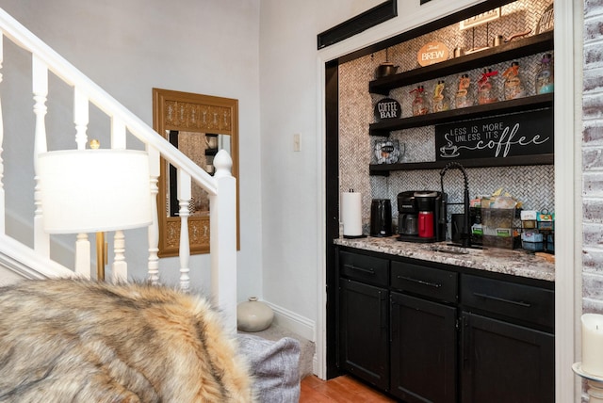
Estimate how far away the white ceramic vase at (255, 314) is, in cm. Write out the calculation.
Endpoints: (236, 314), (274, 314)
Actual size ~ 28.3 cm
Size in the image = 274 - 236 = 38 px
Focal length ~ 420 px
Distance from the camera = focal length * actual size / size in the image = 420 * 28.3 / 38 = 312.8 cm
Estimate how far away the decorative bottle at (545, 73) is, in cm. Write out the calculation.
Endpoints: (545, 53), (544, 93)
Actual size ~ 21.2 cm
Size in the image = sqrt((545 - 544)**2 + (93 - 53)**2) = 40 px
Distance from the camera = focal length * actual size / size in the image = 420 * 21.2 / 40 = 222.6 cm
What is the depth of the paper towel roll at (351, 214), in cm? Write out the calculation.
Endpoints: (351, 191), (351, 237)
Actual size ~ 30.8 cm
Size in the image = 237 - 191 = 46 px
Distance from the camera = focal length * actual size / size in the image = 420 * 30.8 / 46 = 281.2 cm
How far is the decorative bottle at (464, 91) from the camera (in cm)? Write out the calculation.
Endpoints: (462, 74), (465, 107)
Actual size ~ 20.6 cm
Size in the image = sqrt((465 - 462)**2 + (107 - 74)**2) = 33 px
Distance from the camera = focal length * actual size / size in the image = 420 * 20.6 / 33 = 262.2 cm
